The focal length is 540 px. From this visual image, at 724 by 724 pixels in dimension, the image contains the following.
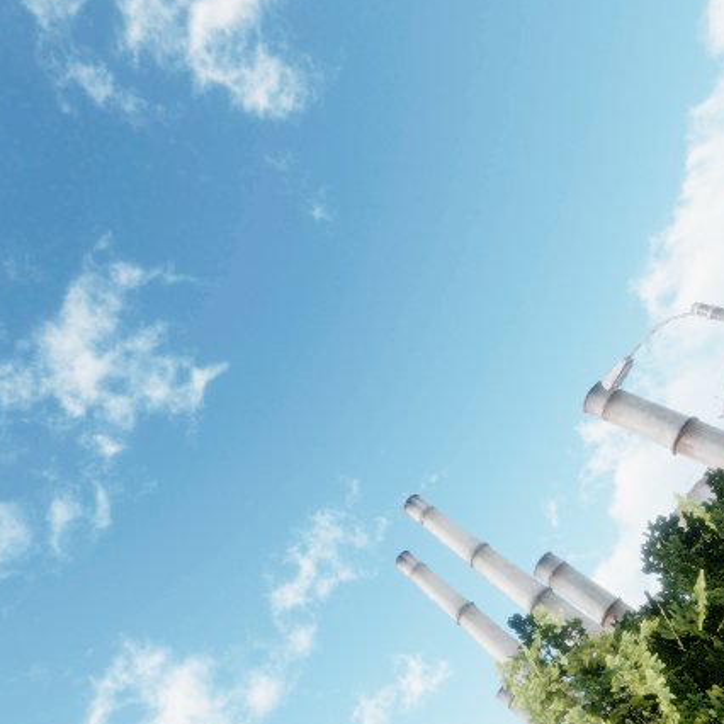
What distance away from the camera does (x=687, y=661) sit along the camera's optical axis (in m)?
14.0

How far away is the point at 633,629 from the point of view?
15.7 m

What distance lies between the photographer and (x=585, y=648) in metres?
14.3

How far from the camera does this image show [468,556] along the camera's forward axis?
44.9 meters

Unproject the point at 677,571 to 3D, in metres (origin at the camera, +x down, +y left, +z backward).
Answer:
(7.31, -10.77, -18.21)

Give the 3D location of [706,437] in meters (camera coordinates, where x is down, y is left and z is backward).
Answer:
(11.01, -46.58, -74.60)

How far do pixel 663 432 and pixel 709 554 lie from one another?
6764cm

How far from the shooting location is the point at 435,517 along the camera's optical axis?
4824 cm

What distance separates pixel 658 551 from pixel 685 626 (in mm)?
5767

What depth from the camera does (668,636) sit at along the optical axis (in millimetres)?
14524

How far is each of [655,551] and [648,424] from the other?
2621 inches

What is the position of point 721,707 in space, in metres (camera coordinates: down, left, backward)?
(8.42, -8.69, -12.52)

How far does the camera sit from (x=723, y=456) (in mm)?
72675

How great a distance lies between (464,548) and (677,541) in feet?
95.5

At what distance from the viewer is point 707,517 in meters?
19.8

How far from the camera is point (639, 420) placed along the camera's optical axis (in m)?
80.7

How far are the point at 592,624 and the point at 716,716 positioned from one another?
2818cm
